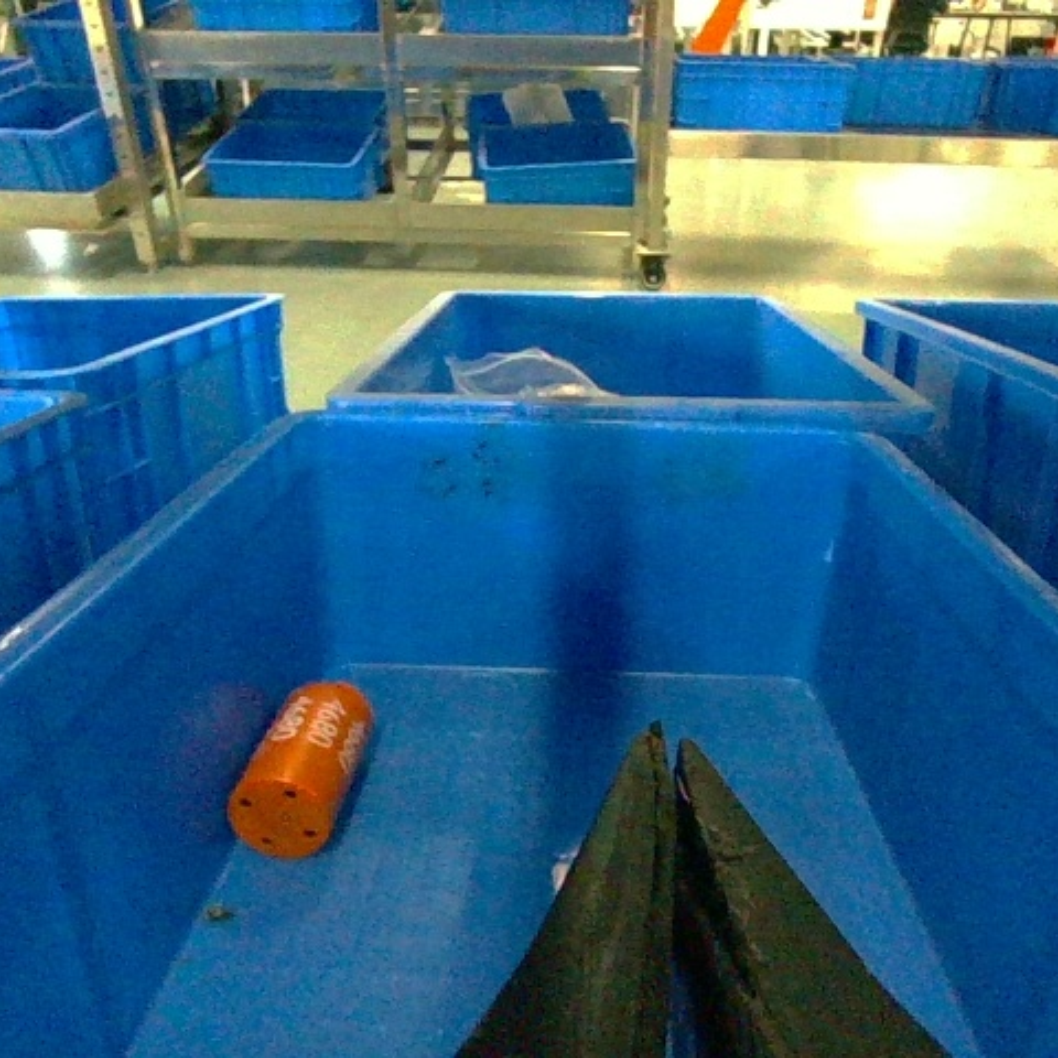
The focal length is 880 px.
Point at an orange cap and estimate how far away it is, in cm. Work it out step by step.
Location: (300, 763)
Edges: (262, 854), (347, 685)
Span in the image = √((347 − 262)² + (854 − 685)²) = 189 px
True span ≈ 8.7 cm
Distance = focal length × true span / span in the image = 880 × 8.7 / 189 = 40.5 cm
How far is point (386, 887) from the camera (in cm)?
37.9
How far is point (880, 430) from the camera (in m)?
0.487
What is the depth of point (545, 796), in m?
0.434
